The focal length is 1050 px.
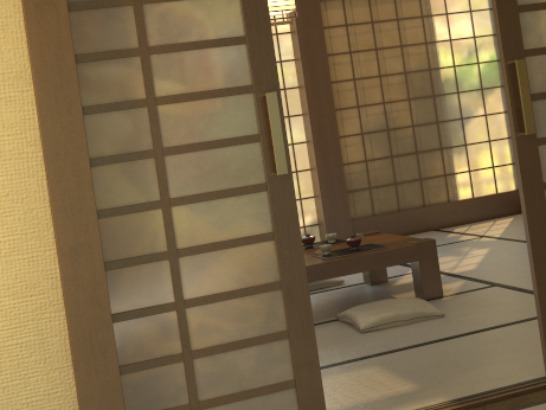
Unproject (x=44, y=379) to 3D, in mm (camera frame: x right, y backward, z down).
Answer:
(-735, -3527, 559)

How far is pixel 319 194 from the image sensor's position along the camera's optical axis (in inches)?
368

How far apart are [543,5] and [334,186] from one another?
528 cm

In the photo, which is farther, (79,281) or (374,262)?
(374,262)

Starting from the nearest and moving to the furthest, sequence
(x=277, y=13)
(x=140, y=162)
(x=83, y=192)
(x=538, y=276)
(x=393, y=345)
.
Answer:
(x=83, y=192) → (x=140, y=162) → (x=538, y=276) → (x=393, y=345) → (x=277, y=13)

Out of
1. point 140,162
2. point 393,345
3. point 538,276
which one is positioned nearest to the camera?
point 140,162

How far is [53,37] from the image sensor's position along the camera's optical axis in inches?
136

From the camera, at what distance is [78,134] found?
137 inches

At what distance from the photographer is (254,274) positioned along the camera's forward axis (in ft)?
12.6

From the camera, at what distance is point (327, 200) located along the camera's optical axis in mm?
9339

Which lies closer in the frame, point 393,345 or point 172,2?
point 172,2

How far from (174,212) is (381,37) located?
6136mm

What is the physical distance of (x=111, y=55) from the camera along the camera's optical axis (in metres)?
3.67

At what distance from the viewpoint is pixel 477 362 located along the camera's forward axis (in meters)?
4.68

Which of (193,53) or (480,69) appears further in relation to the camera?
(480,69)

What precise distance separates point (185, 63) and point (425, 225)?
6.20 metres

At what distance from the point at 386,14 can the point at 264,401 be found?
627 centimetres

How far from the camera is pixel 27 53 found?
137 inches

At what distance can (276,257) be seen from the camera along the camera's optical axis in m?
3.87

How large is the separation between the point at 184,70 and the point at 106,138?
364 millimetres

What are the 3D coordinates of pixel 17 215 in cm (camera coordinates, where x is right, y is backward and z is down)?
(-82, -348, 3)

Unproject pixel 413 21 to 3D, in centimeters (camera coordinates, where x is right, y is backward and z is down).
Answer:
(131, -962, -170)

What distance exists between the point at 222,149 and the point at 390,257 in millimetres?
2629
